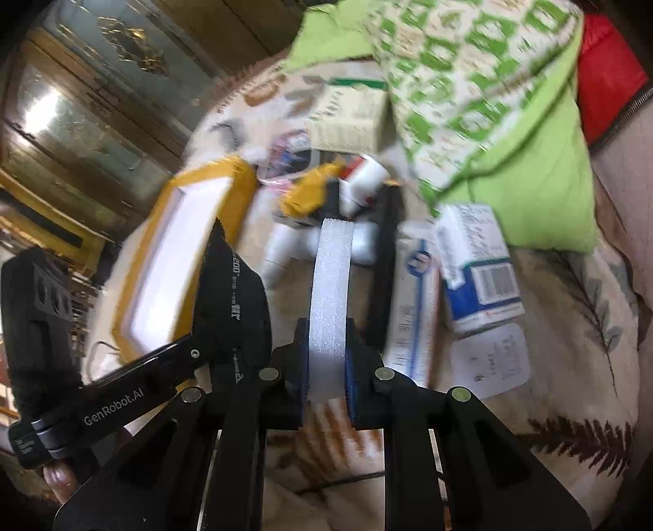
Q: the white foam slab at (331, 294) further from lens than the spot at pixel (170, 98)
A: Nope
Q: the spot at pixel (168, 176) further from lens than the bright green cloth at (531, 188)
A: Yep
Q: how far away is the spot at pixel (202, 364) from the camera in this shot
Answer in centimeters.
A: 14.3 centimeters
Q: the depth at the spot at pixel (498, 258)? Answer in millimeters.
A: 115 millimeters
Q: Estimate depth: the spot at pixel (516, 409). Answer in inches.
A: 3.9 inches
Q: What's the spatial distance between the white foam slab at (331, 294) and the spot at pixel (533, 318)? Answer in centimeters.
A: 12.9 centimeters
